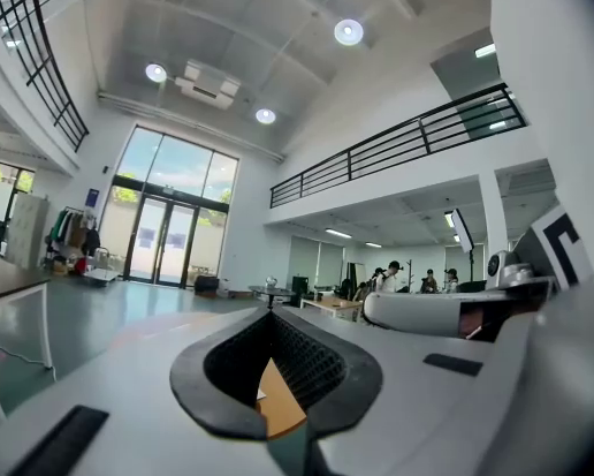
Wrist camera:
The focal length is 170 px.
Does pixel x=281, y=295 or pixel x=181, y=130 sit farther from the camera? pixel x=181, y=130
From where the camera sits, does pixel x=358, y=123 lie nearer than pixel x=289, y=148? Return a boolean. true
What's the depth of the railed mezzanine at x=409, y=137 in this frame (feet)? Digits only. 7.5
